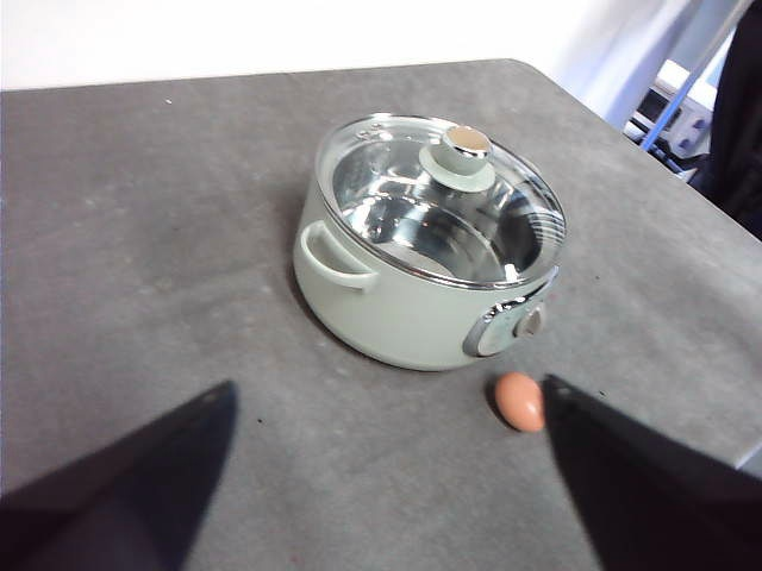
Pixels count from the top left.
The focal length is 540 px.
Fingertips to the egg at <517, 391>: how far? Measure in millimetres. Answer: 385
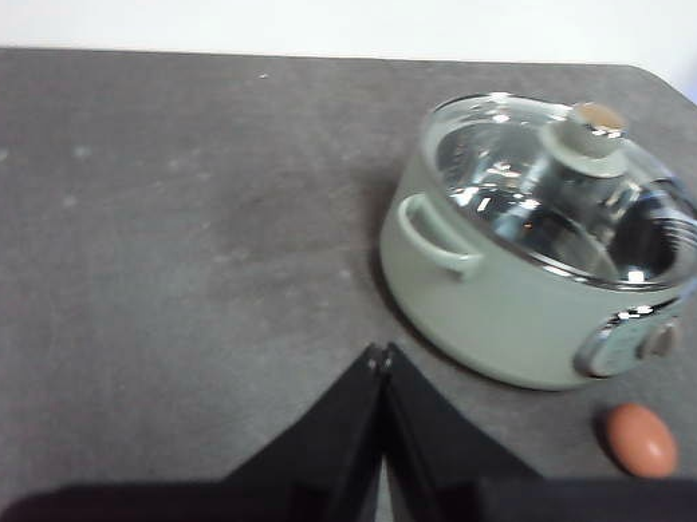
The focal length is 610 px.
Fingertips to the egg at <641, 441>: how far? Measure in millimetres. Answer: 384
